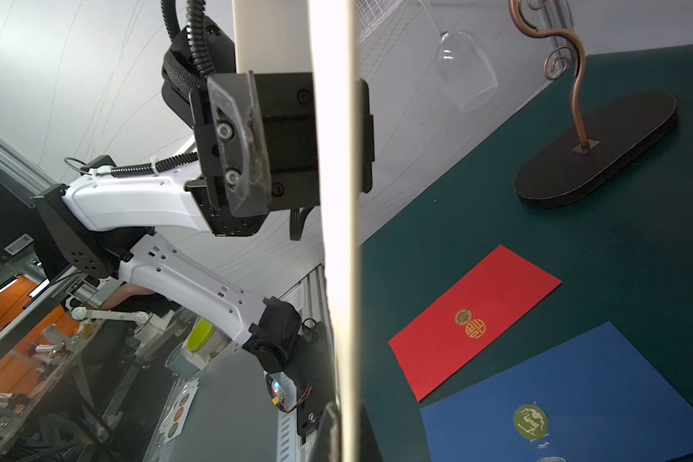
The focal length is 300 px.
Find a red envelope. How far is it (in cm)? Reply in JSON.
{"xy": [491, 297], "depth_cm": 40.8}
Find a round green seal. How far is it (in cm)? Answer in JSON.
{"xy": [531, 420], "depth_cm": 29.3}
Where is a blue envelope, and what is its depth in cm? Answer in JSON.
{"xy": [579, 418], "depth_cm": 27.0}
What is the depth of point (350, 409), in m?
0.073
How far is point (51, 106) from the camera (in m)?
0.588
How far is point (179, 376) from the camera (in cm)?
87.4
